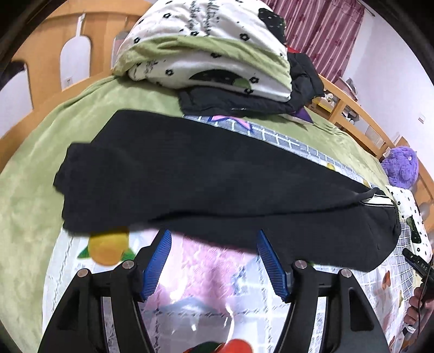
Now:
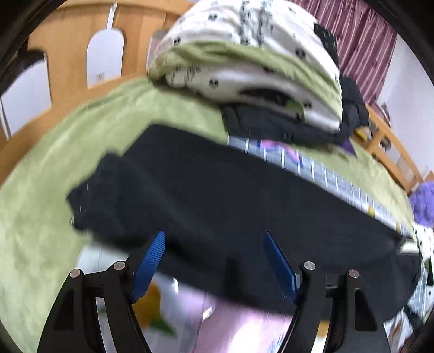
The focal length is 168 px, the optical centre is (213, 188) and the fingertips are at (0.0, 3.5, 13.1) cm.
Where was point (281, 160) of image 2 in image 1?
[231, 126]
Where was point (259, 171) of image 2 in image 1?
[212, 136]
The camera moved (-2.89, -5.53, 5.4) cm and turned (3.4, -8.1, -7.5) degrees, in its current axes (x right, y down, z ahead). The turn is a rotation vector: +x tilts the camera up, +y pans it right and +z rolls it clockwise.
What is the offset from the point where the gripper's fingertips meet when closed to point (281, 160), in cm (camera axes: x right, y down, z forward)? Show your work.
Match in image 1: (231, 126)
Lens distortion: too large to triangulate
Estimated depth ≈ 33.2 cm
Right of the camera ≈ 14.5 cm
Down from the camera ≈ -6.0 cm
Offset = (right, down, depth) - fingertips = (14.5, -6.0, 33.2) - (0.0, 3.5, 13.1) = (14.5, -9.5, 20.1) cm
Between the fingers? no
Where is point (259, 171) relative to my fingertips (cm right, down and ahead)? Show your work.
Match in image 1: (212, 136)
Lens distortion: too large to triangulate
Estimated depth ≈ 26.2 cm
Right of the camera ≈ 7.5 cm
Down from the camera ≈ -2.7 cm
Offset = (right, down, depth) - fingertips = (7.5, -2.7, 26.2) - (0.0, 3.5, 13.1) = (7.5, -6.2, 13.1) cm
Between the fingers? no
